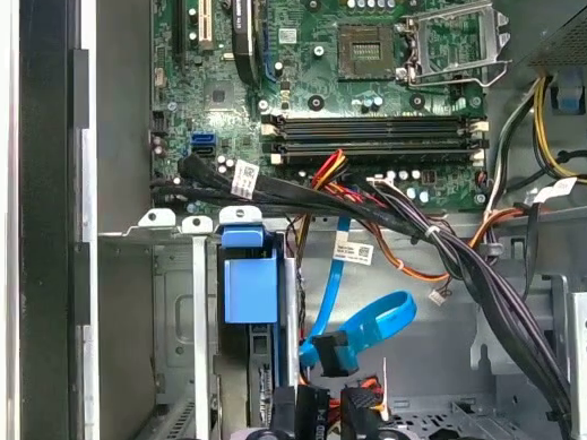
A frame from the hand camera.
1. Let me check the distance from the black plug at column 313, row 421 to the surface at column 478, row 1. Use millimeters. A rough figure will do.
It's about 302 millimetres.
2. Let me check the distance from the surface at column 110, row 402 to the surface at column 368, row 48. Use millimeters. A rough figure will do.
It's about 290 millimetres.
3. Let me check the distance from the surface at column 348, row 275 to the surface at column 338, row 239. Use millimeters. A rough figure will do.
It's about 65 millimetres.
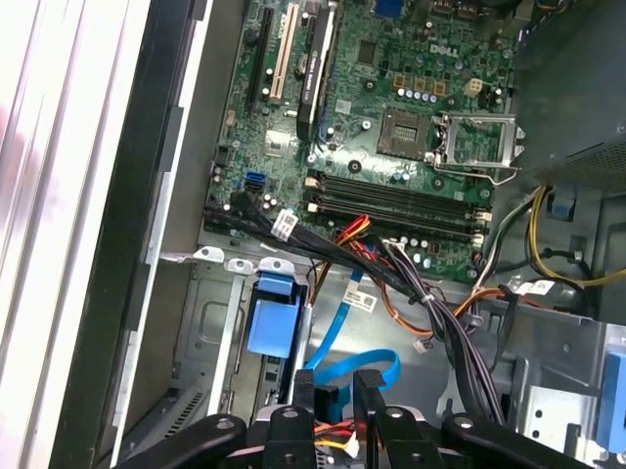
4. Let me check the distance from the surface at column 467, row 425 to the surface at column 270, row 276. Use millimeters. A rough figure will do.
It's about 115 millimetres.
5. Let me check the distance from the surface at column 550, row 405 to the surface at column 263, row 446. Use millimeters. A rough figure will do.
It's about 161 millimetres.
6. Let me check the distance from the surface at column 596, row 247 to the surface at column 147, row 154. Use millimeters. A rough figure will do.
It's about 382 millimetres.
